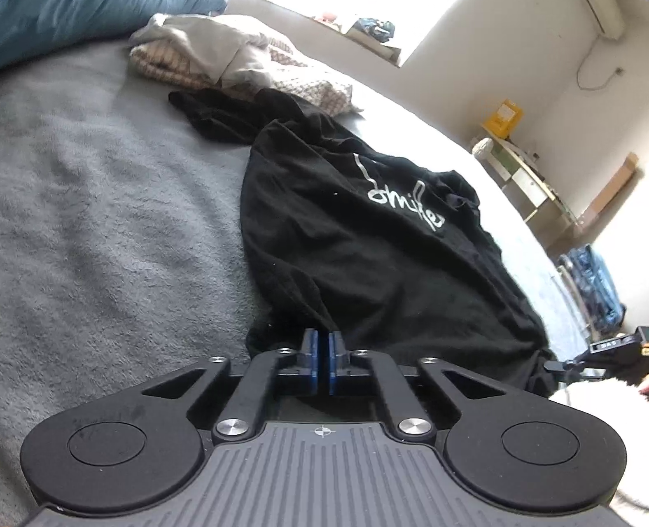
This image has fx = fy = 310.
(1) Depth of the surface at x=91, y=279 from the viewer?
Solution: 0.13 m
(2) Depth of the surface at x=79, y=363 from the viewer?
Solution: 0.11 m
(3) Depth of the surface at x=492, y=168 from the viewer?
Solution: 1.69 m
